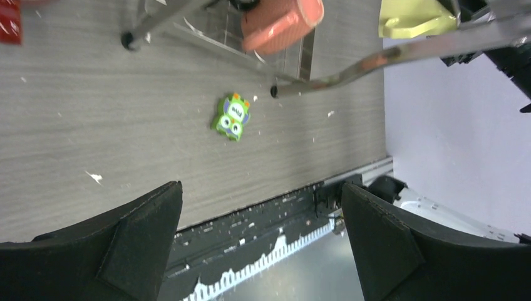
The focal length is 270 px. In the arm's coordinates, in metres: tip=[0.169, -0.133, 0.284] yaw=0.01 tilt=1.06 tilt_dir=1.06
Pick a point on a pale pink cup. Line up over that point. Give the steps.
Pale pink cup: pixel (281, 20)
Where the gripper would land: (124, 164)
Gap right in the image ≈ 0.149 m
Gap up in the image ≈ 0.185 m
Image right, in the arm's axes = (cos(yaw), sin(yaw)) = (cos(0.01), sin(0.01)) = (1.000, 0.010)
Image up, in the arm's axes = (-sin(yaw), cos(yaw)) = (-0.010, 1.000)
Move = gap right × image right + gap up × image up = 0.149 × (1.000, 0.010) + 0.185 × (-0.010, 1.000) = (0.147, 0.186) m
Goal = tip + move = (0.169, -0.133) + (0.147, 0.186) = (0.316, 0.053) m
Length of the move = √(0.147² + 0.186²) = 0.237 m
Lined up before the move (within 0.02 m)? 0.237 ≥ 0.02, so no
